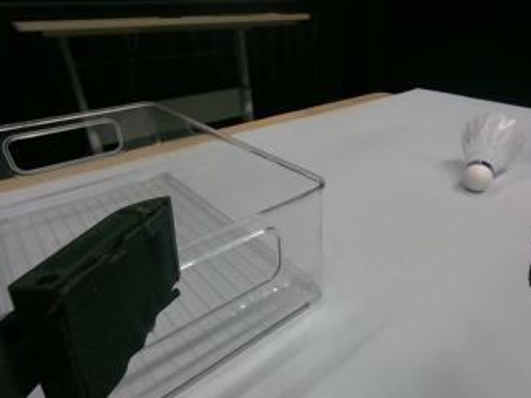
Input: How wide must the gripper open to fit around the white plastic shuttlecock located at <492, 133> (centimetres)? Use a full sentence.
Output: To grasp the white plastic shuttlecock located at <492, 133>, the gripper must open about 7.1 cm.
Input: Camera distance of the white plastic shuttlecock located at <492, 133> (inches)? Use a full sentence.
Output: Relative to the camera, the white plastic shuttlecock located at <492, 133> sits at a depth of 13.8 in.
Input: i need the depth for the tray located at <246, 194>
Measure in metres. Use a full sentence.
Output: Seen from the camera, the tray located at <246, 194> lies at a depth of 0.257 m.
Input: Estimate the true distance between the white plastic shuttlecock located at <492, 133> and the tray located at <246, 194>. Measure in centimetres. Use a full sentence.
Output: From the white plastic shuttlecock located at <492, 133> to the tray located at <246, 194> it is 24.8 cm.
